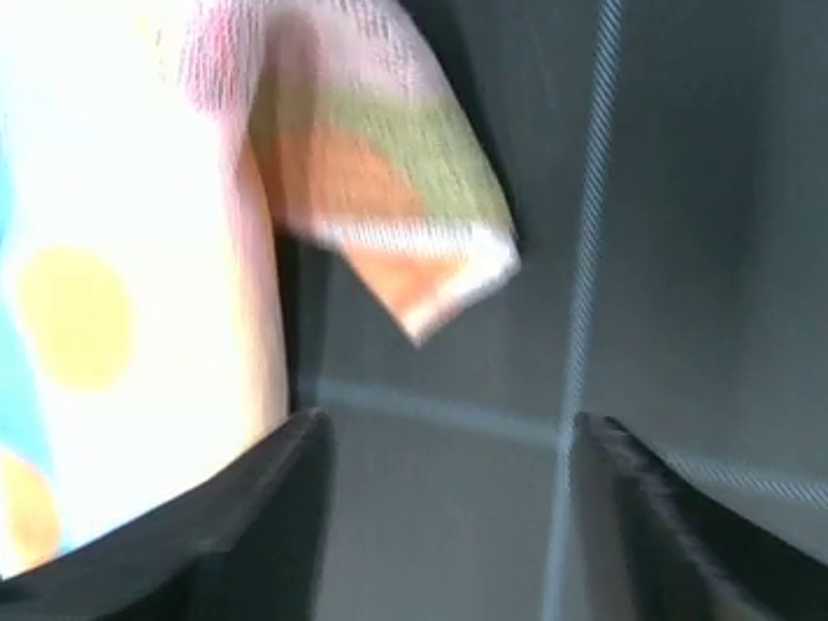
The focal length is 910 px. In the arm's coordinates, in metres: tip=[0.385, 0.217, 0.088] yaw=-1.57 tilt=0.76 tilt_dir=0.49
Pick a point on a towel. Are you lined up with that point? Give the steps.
Towel: pixel (154, 82)
Spot straight below the gripper: (580, 347)
Gap right in the image ~ -0.080 m
Gap up in the image ~ 0.059 m
Image right, in the arm's axes = (cos(yaw), sin(yaw)) = (cos(-1.57), sin(-1.57)) = (0.001, -1.000)
Image up, in the arm's axes = (-sin(yaw), cos(yaw)) = (1.000, 0.001)
Move = gap right * image right + gap up * image up = -0.080 * (0.001, -1.000) + 0.059 * (1.000, 0.001) = (0.059, 0.080) m
Goal = tip + move = (0.385, 0.217) + (0.059, 0.080) = (0.444, 0.297) m
Distance to move = sqrt(0.059**2 + 0.080**2) = 0.099 m
Lined up (within 0.02 m)? 0.099 >= 0.02, so no
